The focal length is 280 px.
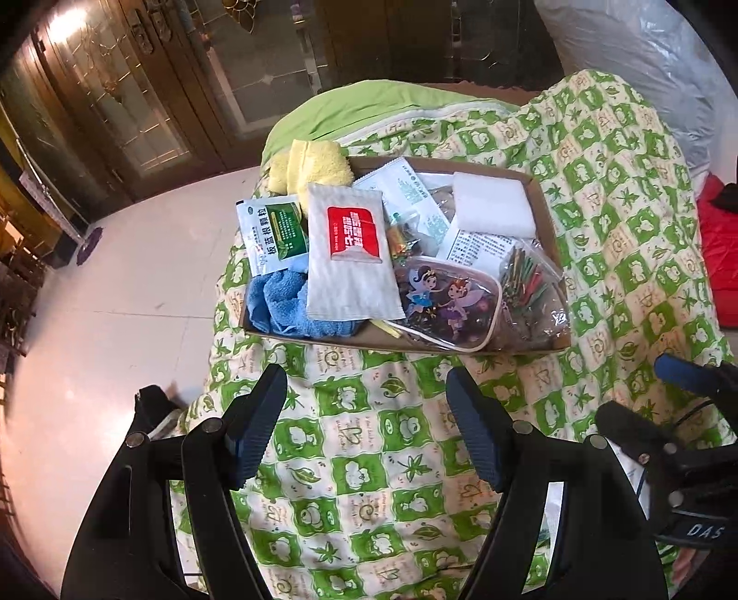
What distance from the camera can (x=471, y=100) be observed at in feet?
1.12

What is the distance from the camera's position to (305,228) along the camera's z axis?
27.0cm

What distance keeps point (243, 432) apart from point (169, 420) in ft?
2.67

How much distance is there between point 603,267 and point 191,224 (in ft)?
4.49

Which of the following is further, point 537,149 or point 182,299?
point 182,299

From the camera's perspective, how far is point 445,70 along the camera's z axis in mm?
739

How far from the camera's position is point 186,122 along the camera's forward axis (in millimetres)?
903

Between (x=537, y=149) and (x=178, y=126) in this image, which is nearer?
(x=537, y=149)

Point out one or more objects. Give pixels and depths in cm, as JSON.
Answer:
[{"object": "tissue pack", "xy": [349, 252], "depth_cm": 17.4}, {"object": "blue towel", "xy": [288, 307], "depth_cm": 23.1}, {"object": "cardboard tray", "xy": [549, 222], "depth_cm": 25.0}]

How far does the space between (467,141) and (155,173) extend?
161.1 centimetres

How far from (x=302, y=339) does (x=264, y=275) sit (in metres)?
0.07

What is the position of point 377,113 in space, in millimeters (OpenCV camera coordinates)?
(19, -291, 367)

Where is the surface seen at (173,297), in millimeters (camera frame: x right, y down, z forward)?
(-721, -22, 892)

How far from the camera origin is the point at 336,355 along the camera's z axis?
256 millimetres

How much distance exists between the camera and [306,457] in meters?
0.21

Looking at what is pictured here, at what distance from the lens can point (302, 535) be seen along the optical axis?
183 mm

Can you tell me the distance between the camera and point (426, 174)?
0.30 metres

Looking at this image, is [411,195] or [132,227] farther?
[132,227]
